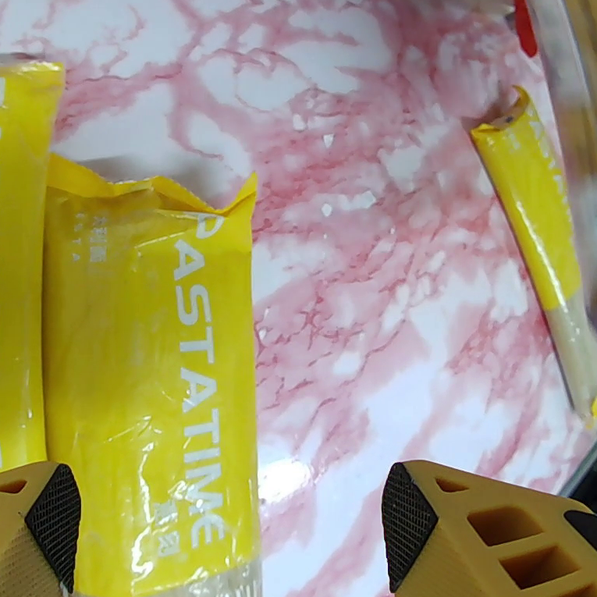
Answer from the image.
<question>Tell me the sideways offset of the dark blue spaghetti pack at (x=593, y=24) relative to the end effector.
a. 14.9cm left
b. 14.9cm right</question>
<answer>b.</answer>
<question>How much do I need to move up or down, in my own frame, to center the gripper on the dark blue spaghetti pack at (x=593, y=24)?
a. 8.4cm up
b. 8.4cm down</question>
<answer>a.</answer>
<question>What's the remaining forward stroke to the dark blue spaghetti pack at (x=593, y=24)?
a. 2.5cm
b. 10.2cm
c. 6.4cm
d. 4.0cm</question>
<answer>b.</answer>
